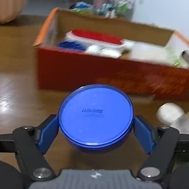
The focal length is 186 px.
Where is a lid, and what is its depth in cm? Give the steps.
Location: (96, 118)
Edges: (59, 122), (134, 112)
Size in pixels = √((134 − 59)² + (122 − 112)²) = 76 px
True size ≈ 5.9 cm
Depth = focal length × true size ÷ size in pixels = 186 × 5.9 ÷ 76 = 14.4 cm
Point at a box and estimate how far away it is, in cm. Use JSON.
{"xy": [122, 71], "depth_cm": 26.3}
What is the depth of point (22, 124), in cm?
20.9
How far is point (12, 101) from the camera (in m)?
0.237
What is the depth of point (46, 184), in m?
0.051
